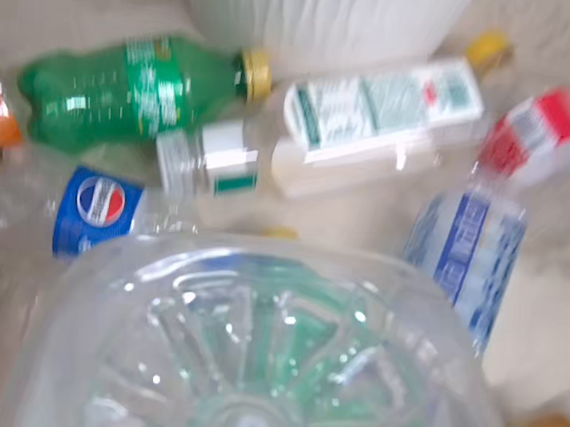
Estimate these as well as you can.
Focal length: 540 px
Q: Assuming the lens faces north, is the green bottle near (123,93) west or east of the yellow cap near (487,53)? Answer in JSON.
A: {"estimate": "west"}
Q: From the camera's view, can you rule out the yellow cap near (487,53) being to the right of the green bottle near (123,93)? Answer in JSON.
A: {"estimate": "no"}
